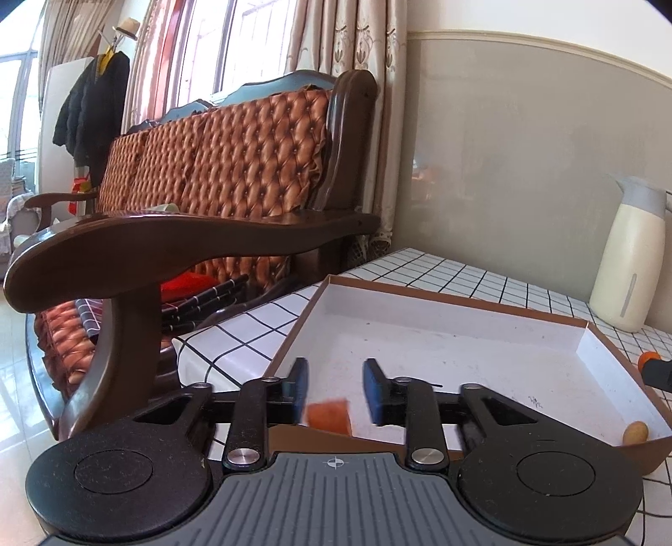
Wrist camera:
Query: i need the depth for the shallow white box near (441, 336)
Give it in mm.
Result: 331 millimeters, roughly.
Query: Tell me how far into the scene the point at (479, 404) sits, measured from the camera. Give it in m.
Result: It's 0.081 meters away.
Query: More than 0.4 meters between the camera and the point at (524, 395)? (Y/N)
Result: N
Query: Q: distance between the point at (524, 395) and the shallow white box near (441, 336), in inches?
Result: It's about 4.6 inches.
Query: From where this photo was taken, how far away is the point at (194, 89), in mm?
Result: That's 1443 millimeters.
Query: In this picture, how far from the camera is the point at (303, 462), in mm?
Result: Estimated at 59 millimeters.
